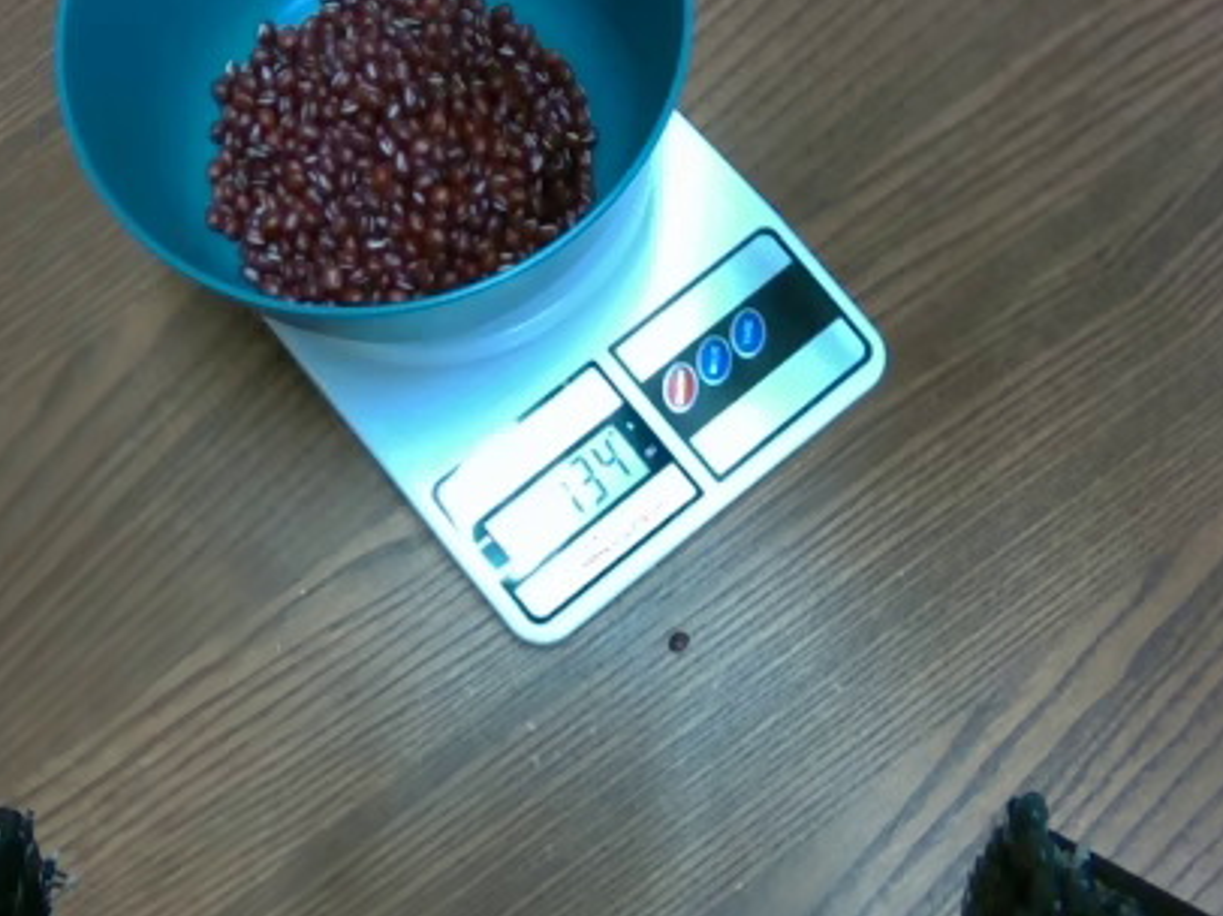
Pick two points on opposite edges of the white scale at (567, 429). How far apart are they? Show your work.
Physical size: about 15.0 cm
Opposite edges: (404, 491), (764, 203)
Size in the image = sqrt((764 - 404)^2 + (491 - 203)^2) = 461 px
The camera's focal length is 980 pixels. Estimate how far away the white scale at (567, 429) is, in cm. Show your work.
Depth = focal length * physical size / size in the image = 980 * 15.0 / 461 = 31.9 cm
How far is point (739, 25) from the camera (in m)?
0.358
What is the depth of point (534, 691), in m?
0.313
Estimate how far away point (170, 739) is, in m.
0.317
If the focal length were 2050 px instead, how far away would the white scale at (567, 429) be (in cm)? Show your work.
Depth = focal length * physical size / size in the image = 2050 * 15.0 / 461 = 66.7 cm
